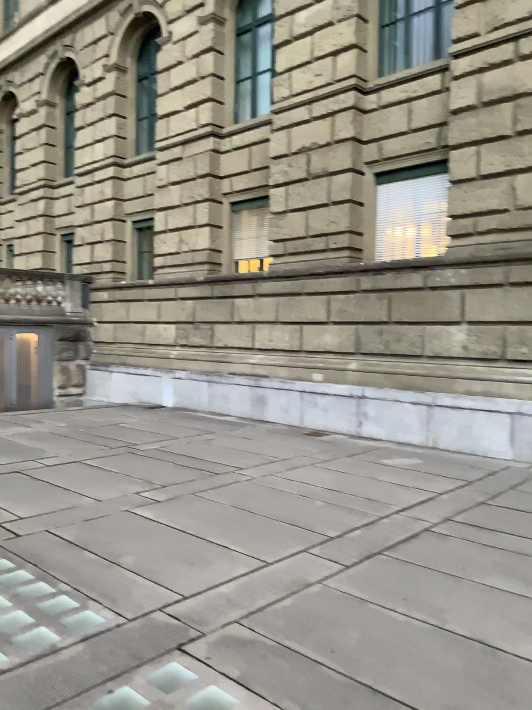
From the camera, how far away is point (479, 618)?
3271 mm

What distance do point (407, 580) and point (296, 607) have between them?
84 centimetres

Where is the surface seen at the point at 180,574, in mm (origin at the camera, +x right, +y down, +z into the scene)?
(-545, 1458, 3785)

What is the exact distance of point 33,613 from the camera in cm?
320

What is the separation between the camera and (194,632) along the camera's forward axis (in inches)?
120

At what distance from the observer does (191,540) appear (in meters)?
4.36

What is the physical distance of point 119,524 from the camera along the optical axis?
464cm

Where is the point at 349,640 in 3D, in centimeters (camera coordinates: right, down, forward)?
(43, 150, 300)

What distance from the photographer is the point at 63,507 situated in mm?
4988

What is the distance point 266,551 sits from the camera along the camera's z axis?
421 centimetres

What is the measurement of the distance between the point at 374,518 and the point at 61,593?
2.57 metres

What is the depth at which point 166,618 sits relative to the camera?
3.20 m

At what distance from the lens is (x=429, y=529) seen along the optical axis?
15.4 feet

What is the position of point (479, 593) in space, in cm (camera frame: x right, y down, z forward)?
(131, 150, 360)
